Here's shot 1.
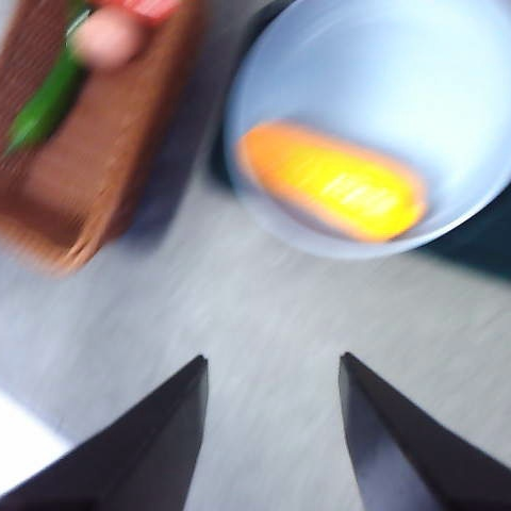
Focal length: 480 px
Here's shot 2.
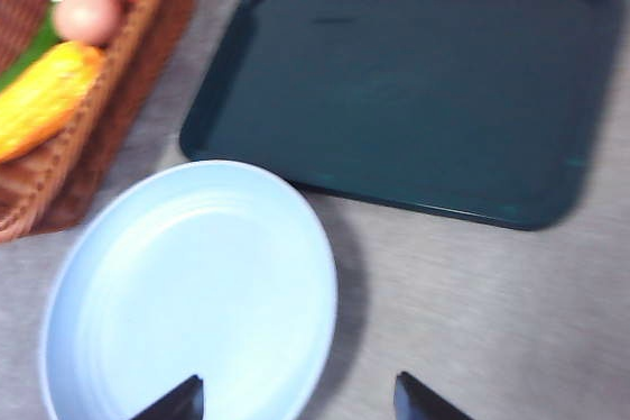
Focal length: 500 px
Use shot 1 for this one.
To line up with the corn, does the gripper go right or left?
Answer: right
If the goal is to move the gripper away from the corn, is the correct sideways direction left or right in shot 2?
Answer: right
